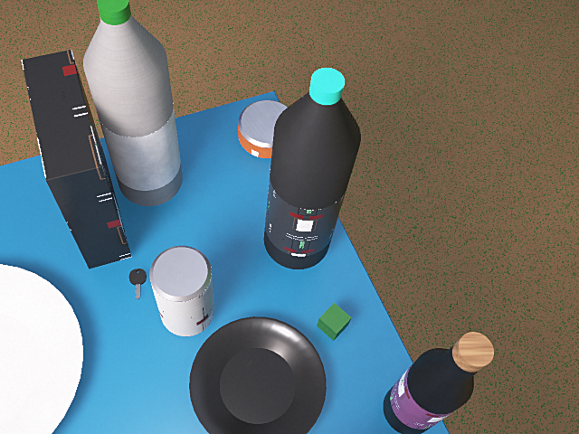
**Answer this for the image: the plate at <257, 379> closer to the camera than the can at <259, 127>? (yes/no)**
yes

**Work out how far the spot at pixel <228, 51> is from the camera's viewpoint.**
about 2096 mm

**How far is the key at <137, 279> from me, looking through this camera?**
about 773 mm

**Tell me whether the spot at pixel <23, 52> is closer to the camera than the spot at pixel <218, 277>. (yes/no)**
no

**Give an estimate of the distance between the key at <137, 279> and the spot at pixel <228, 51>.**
about 1472 mm

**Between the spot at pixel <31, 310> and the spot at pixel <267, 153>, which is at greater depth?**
the spot at pixel <267, 153>

